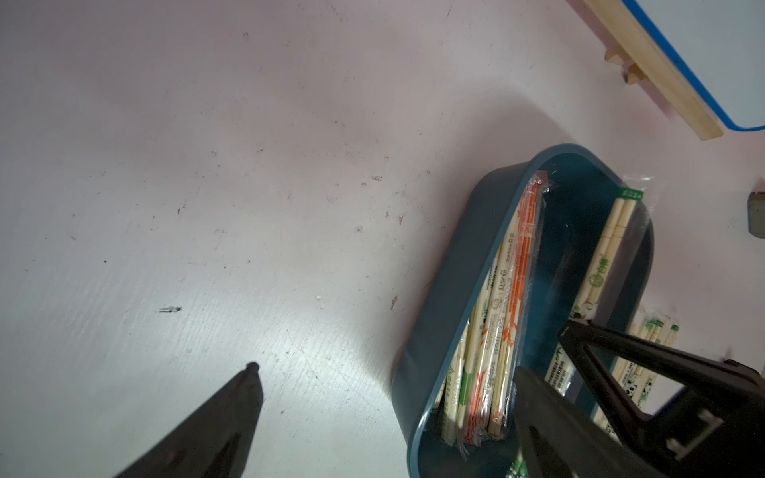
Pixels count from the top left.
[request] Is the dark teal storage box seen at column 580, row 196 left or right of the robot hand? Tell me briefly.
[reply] Should be right.
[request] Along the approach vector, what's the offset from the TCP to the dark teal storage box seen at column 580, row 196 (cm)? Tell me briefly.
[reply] 15.7 cm from the fingertips.
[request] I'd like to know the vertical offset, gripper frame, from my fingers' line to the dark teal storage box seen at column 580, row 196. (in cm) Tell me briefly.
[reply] 1.2 cm up relative to the gripper axis.
